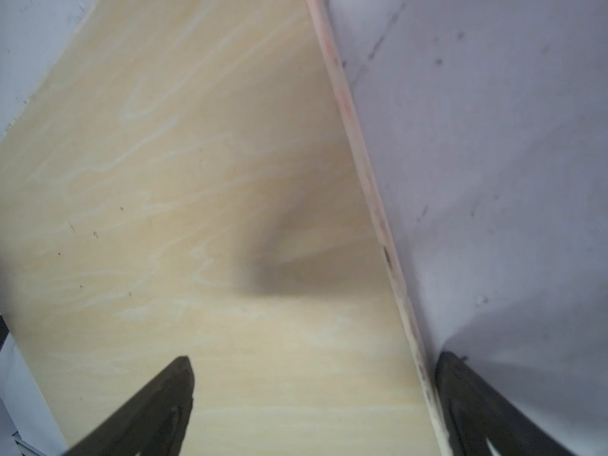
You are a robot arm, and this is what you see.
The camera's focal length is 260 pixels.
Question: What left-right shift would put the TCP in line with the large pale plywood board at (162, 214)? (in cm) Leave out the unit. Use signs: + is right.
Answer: -7.9

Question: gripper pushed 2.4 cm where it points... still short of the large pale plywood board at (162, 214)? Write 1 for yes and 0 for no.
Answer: 1

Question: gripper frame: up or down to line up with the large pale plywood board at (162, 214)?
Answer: up

